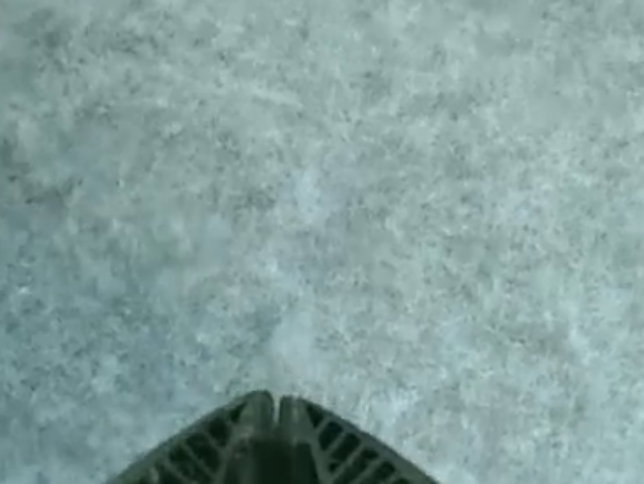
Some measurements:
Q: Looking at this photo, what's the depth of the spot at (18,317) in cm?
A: 17.9
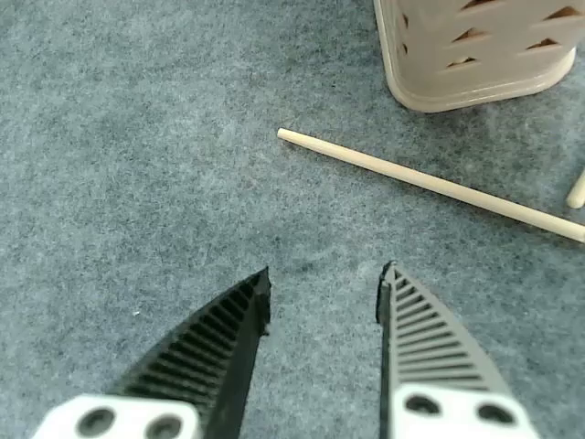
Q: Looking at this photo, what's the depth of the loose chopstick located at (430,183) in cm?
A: 16.5
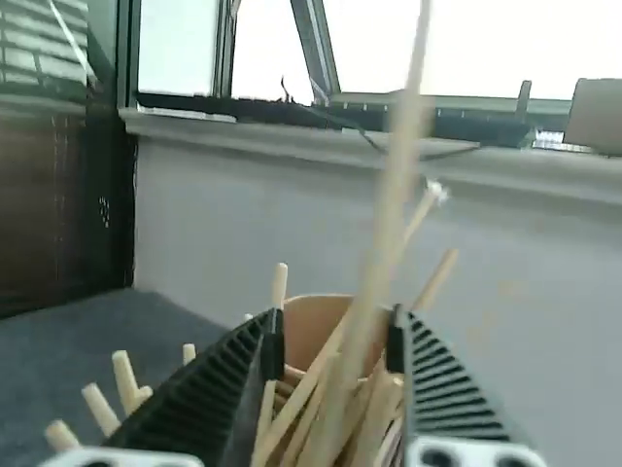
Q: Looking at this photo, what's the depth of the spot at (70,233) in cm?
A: 60.2
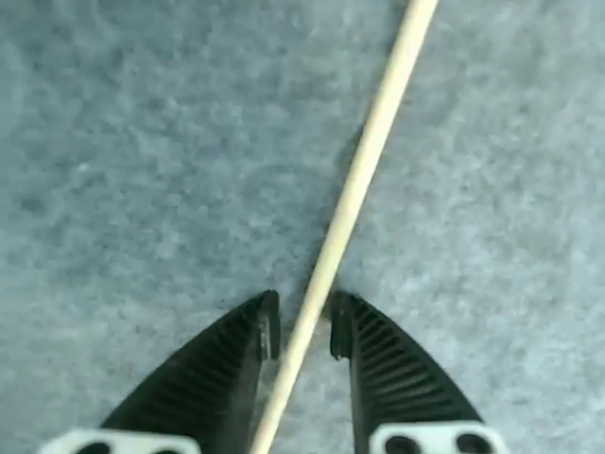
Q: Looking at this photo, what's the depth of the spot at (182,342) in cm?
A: 12.0
